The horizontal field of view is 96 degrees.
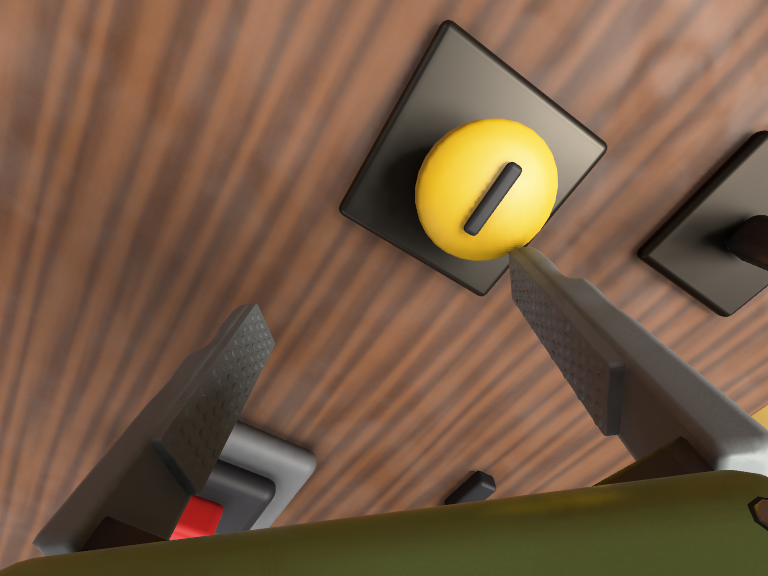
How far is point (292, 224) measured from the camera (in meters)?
0.177

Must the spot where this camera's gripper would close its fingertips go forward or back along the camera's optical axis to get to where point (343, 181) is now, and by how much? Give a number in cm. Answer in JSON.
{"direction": "forward", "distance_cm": 2.1}

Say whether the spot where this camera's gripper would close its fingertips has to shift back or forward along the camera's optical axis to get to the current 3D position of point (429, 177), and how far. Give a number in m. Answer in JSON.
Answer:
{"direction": "back", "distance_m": 0.022}

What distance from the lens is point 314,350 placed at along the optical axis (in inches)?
8.33

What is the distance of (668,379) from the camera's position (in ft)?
0.215

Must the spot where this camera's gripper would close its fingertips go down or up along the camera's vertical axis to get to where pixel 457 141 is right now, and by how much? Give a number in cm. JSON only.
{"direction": "up", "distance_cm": 5.5}

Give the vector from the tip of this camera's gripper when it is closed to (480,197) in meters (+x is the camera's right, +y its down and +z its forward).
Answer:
(0.035, -0.038, -0.021)

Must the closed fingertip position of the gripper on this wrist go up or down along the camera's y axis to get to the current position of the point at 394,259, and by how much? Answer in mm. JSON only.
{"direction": "up", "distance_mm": 20}

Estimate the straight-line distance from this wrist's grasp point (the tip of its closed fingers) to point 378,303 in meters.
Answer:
0.051

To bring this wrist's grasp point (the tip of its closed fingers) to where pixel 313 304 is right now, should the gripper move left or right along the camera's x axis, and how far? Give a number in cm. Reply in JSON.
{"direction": "left", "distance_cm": 4.0}

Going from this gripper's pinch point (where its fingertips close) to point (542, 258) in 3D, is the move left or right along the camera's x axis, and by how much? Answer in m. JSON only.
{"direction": "right", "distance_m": 0.056}

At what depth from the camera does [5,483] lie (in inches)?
10.69

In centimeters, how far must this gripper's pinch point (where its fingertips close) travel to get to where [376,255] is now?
4.4

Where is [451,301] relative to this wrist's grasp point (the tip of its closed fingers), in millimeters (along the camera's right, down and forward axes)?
(38, 2, 49)

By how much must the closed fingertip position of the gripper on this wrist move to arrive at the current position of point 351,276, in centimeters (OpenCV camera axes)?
(-1.7, -1.2, 4.3)

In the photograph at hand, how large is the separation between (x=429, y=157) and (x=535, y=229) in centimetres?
4.8

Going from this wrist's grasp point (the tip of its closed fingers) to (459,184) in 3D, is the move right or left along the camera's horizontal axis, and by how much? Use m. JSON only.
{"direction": "right", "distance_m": 0.027}

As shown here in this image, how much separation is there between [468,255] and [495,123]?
47 mm

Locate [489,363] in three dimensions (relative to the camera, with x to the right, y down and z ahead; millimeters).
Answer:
(65, 46, 214)

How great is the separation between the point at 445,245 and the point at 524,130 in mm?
47
